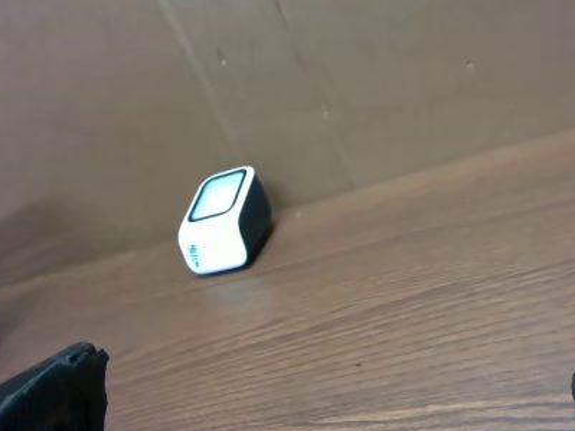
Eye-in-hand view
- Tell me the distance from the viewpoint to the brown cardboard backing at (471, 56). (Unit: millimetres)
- 526 mm.
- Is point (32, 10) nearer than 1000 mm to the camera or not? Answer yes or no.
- Yes.
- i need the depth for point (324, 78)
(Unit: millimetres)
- 592 mm.
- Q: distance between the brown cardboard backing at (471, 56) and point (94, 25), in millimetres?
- 494 mm.
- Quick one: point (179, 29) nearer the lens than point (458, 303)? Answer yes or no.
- No.
